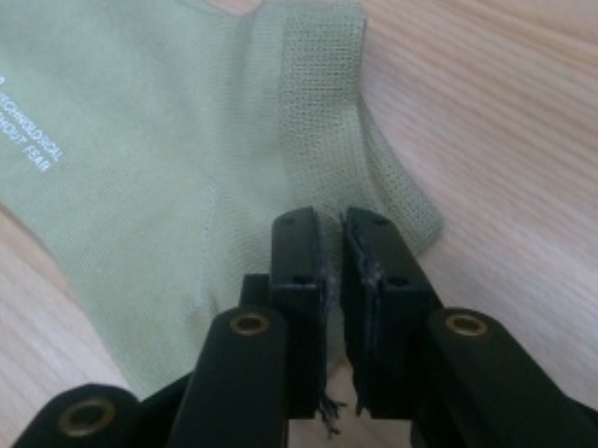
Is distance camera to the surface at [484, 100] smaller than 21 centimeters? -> Yes.
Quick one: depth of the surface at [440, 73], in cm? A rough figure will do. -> 13
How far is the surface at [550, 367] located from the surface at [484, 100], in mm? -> 68
